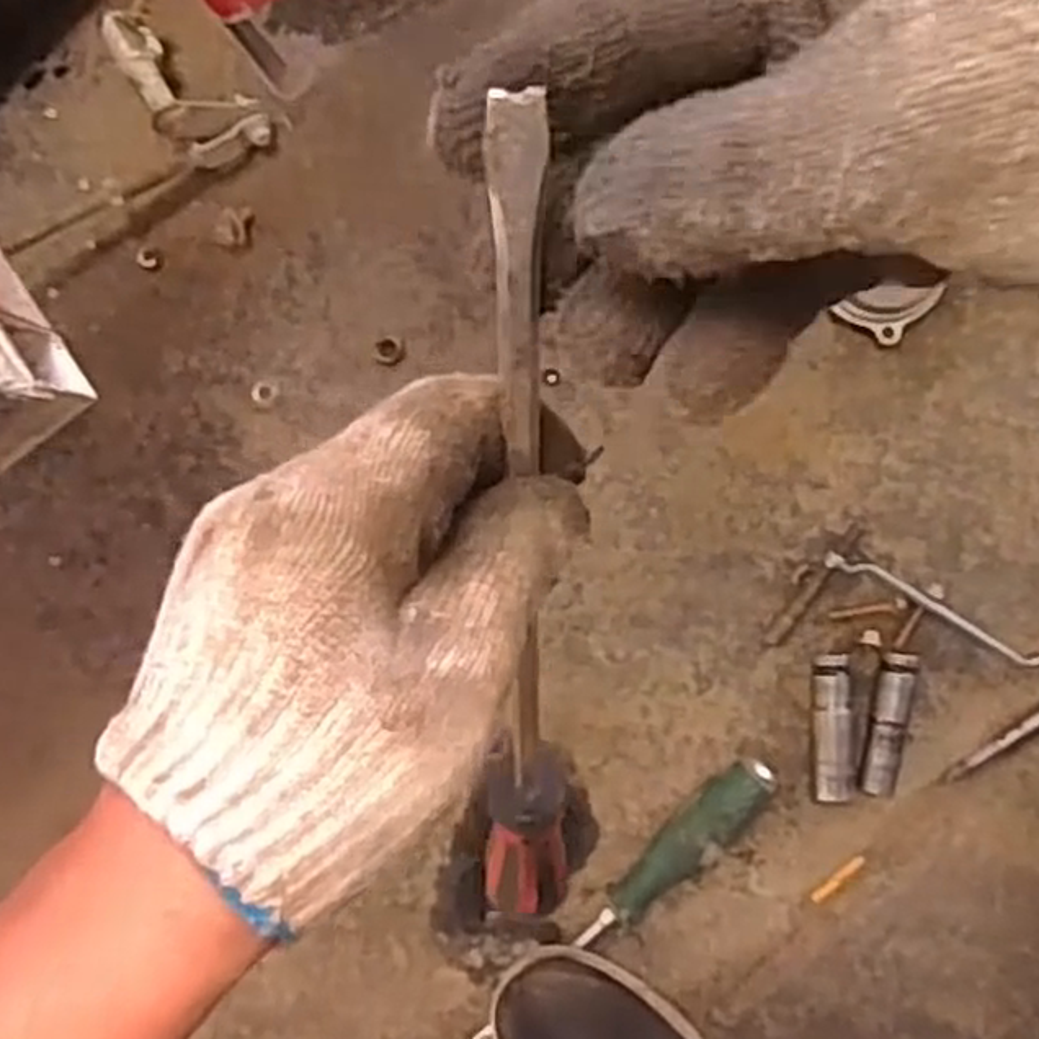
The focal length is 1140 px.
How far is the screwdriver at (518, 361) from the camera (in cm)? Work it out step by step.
Opposite edges: (528, 88), (523, 919)
Real span across the view ≈ 25.2 cm
Apparent span = √((528 − 523)² + (919 − 88)²) = 831 px
Depth = focal length × real span ÷ apparent span = 1140 × 25.2 ÷ 831 = 34.6 cm
